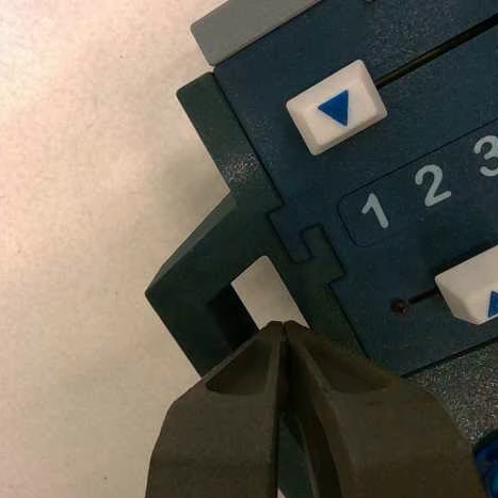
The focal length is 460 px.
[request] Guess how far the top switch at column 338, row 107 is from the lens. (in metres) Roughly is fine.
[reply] The camera is 0.10 metres from the top switch at column 338, row 107.
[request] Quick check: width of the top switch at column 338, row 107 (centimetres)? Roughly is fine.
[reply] I'd put it at 2 centimetres.
